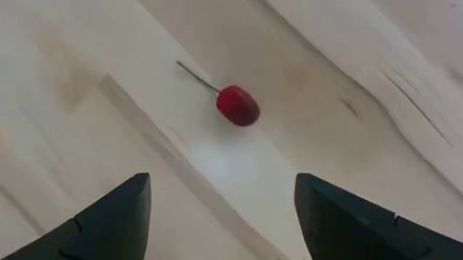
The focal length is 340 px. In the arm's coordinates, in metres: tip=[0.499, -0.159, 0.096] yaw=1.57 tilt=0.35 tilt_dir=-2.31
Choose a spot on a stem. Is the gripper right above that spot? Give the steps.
Stem: pixel (198, 78)
Going straight down, the gripper lands at: (260, 141)
Gap right in the image: about -0.037 m
Gap up in the image: about 0.036 m
Image right, in the arm's axes = (cos(yaw), sin(yaw)) = (cos(1.57), sin(1.57)) = (0.001, 1.000)
Image up, in the arm's axes = (-sin(yaw), cos(yaw)) = (-1.000, 0.001)
Move = gap right * image right + gap up * image up = -0.037 * (0.001, 1.000) + 0.036 * (-1.000, 0.001) = (-0.036, -0.037) m
Target = tip + move = (0.499, -0.159) + (-0.036, -0.037) = (0.463, -0.196) m
Length of the move = sqrt((-0.036)^2 + (-0.037)^2) = 0.052 m
Lined up (within 0.02 m)? 0.052 >= 0.02, so no
